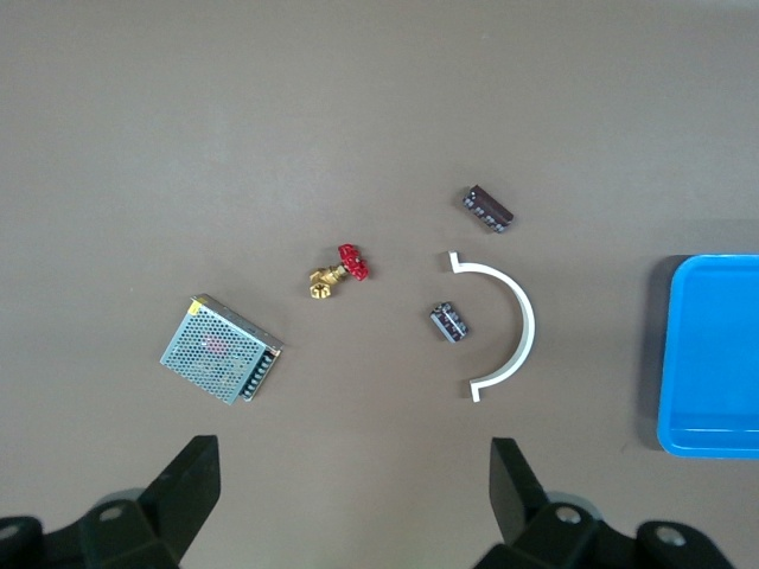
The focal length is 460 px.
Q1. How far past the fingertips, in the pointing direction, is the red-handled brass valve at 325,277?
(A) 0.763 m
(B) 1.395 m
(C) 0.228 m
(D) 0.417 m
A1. D

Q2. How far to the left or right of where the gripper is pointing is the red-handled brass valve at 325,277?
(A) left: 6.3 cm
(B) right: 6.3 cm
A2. A

